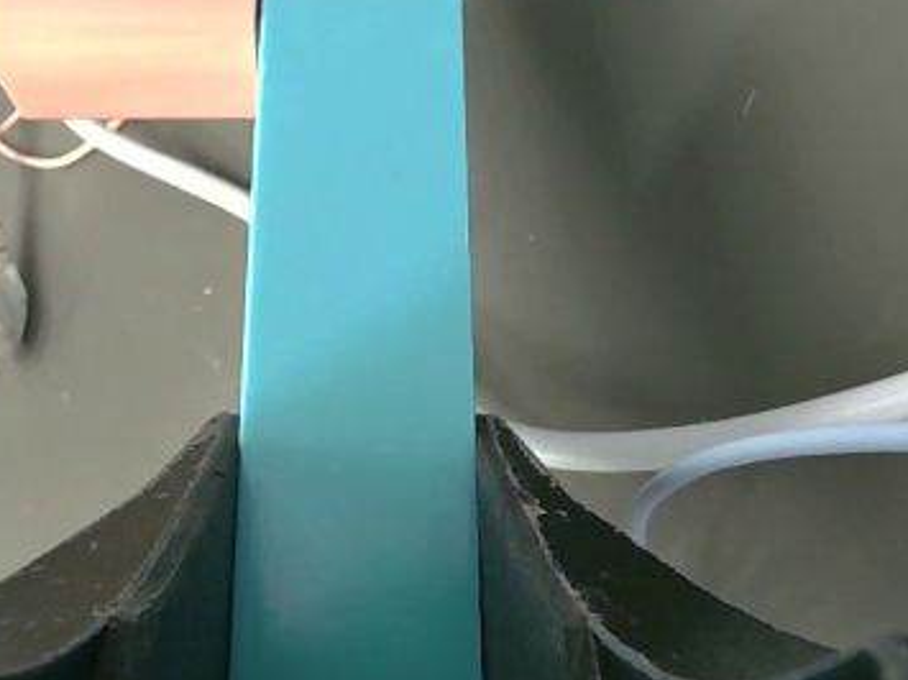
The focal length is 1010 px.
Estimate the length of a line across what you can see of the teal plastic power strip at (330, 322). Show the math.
Physical size ≈ 2.9 cm
Edges: (246, 322), (469, 322)
Size in the image = 469 − 246 = 223 px
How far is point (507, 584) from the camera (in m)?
0.102
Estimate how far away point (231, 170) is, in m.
0.274
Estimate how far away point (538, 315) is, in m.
0.199
